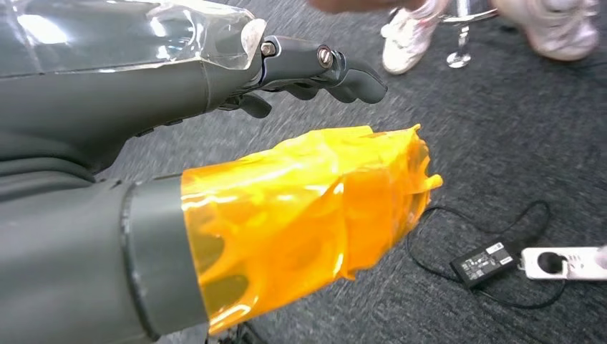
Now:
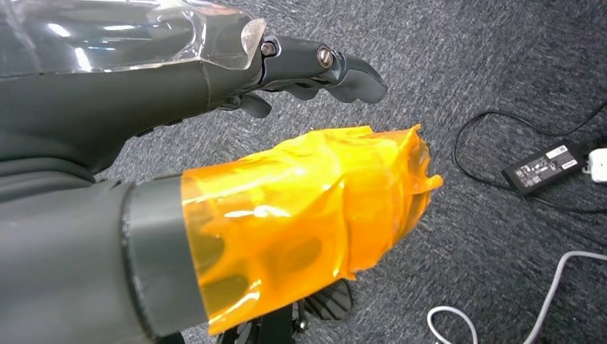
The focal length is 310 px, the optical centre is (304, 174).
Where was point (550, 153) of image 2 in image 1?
[489, 249]
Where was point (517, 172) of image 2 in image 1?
[462, 265]
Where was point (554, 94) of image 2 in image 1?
[489, 196]
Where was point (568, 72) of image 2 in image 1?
[498, 179]
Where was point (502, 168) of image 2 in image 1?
[450, 260]
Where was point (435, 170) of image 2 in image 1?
[390, 258]
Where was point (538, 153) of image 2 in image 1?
[480, 248]
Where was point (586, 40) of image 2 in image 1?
[509, 155]
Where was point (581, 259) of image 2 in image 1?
out of view
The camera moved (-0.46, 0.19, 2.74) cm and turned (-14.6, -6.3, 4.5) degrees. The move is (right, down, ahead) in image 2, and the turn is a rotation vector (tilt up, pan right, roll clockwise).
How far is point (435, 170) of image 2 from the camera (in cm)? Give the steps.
Same point in image 1: (390, 258)
Lens distortion: small
With the camera's turn undone = (390, 258) rotated by (14.6, 6.3, -4.5) degrees = (428, 170)
Disparity in x = 428 - 435 = -7 px, too small to triangulate
Depth ≈ 60.7 cm
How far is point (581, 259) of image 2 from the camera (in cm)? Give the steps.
Same point in image 1: out of view, so can't triangulate
Depth ≈ 51.4 cm
